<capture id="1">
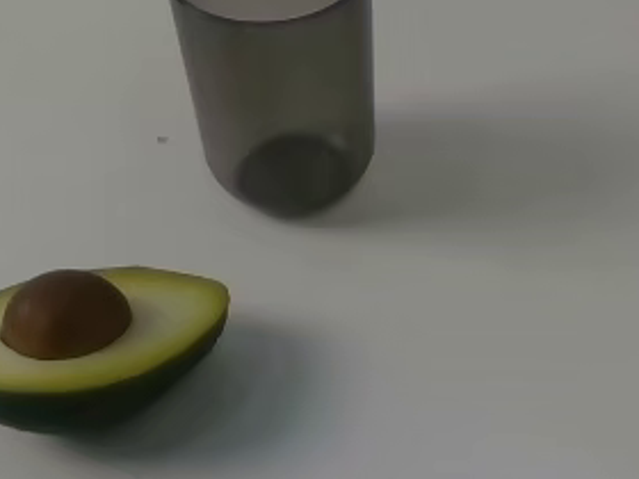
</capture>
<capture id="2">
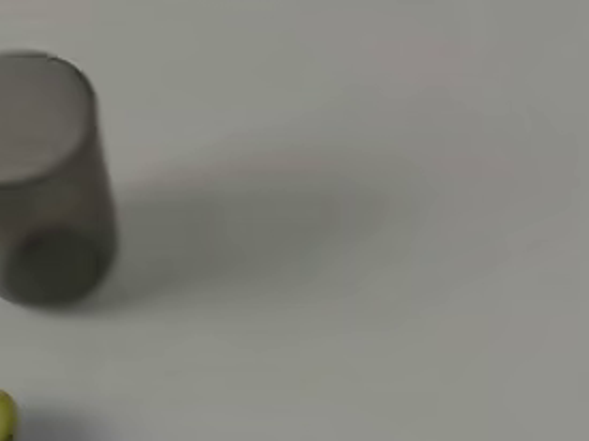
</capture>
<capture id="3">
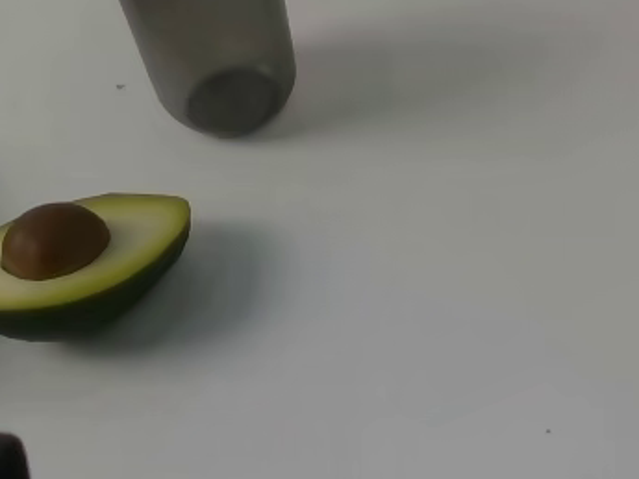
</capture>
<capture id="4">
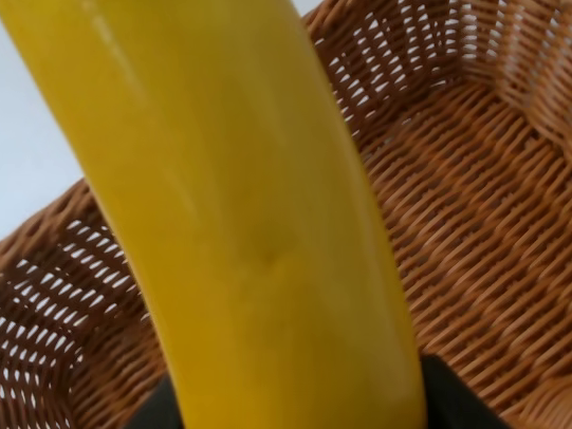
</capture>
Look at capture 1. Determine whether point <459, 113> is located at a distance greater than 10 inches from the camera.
Yes
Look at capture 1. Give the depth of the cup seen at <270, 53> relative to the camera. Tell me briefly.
That's 17.6 inches.
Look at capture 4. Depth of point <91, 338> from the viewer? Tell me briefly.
Looks like 10.8 inches.
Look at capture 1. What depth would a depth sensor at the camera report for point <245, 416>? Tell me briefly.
Approximately 17.8 inches.
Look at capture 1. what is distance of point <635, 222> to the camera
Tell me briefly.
Depth: 19.7 inches.
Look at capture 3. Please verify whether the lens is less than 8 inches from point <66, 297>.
No
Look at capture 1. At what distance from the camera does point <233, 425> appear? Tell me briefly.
17.7 inches.
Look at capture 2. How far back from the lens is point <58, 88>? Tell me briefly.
Approximately 19.6 inches.
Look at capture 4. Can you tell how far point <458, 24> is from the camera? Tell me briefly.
It's about 10.3 inches away.
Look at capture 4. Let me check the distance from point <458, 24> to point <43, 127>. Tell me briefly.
Roughly 8.7 inches.
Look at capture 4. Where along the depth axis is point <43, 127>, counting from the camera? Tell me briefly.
Estimated at 13.7 inches.
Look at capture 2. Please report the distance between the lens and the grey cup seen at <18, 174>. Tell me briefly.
Roughly 19.5 inches.
